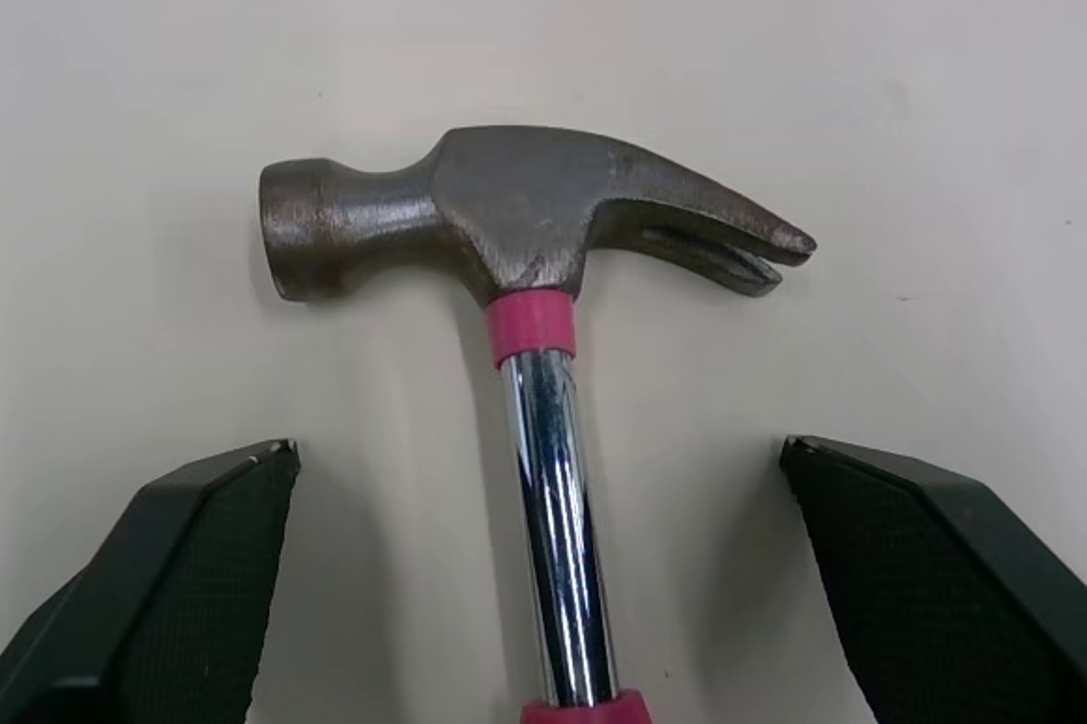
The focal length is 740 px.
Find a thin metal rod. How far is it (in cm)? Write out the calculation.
Position in the image: (539, 386)
Edge pixels: (534, 350), (585, 704)
Size in pixels = √((585 − 534)² + (704 − 350)²) = 358 px
Actual size ≈ 4.3 cm
Depth = focal length × actual size ÷ size in pixels = 740 × 4.3 ÷ 358 = 8.9 cm
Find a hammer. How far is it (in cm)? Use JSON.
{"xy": [507, 208], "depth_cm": 9.7}
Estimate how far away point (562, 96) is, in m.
0.121
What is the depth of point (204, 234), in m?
0.114
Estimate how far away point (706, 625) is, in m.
0.098
